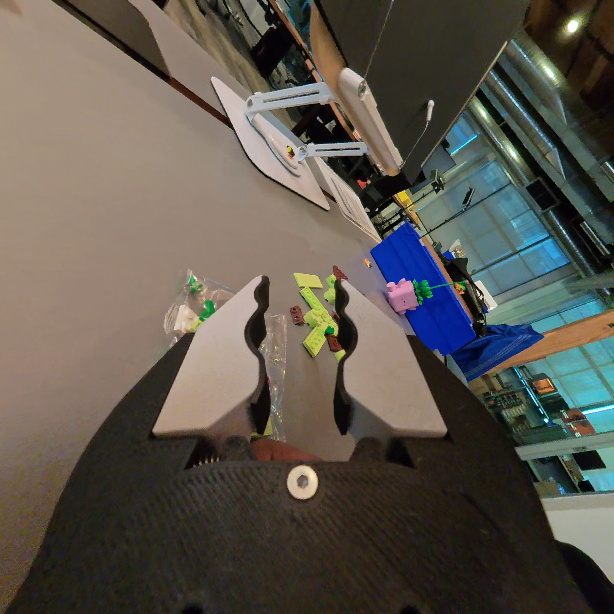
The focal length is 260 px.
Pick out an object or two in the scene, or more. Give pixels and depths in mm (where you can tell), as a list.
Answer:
- grey table (99,199): 140 mm
- white lamp stand (282,156): 400 mm
- blue bin (439,318): 544 mm
- paper sheet (352,206)
- clear plastic bag (196,302)
- green plant (422,292): 494 mm

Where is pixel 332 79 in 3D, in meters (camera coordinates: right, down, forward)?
(0.025, -0.224, 0.253)

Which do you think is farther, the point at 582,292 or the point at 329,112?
the point at 582,292

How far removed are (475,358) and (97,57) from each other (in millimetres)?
2411

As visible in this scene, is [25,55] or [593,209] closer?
[25,55]

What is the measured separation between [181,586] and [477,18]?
571 millimetres

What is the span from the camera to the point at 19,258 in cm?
10.2

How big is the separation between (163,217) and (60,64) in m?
0.111

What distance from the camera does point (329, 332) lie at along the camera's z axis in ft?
0.839

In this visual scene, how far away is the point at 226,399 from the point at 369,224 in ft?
2.628

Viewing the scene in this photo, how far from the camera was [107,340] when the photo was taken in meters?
0.111

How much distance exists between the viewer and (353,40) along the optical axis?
236mm

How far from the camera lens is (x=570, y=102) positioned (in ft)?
11.331

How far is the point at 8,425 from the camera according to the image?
0.080 metres

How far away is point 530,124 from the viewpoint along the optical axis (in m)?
4.091

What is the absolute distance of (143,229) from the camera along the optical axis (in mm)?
152

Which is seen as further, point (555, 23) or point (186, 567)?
point (555, 23)

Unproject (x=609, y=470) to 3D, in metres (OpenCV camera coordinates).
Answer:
(4.414, 2.383, 3.760)
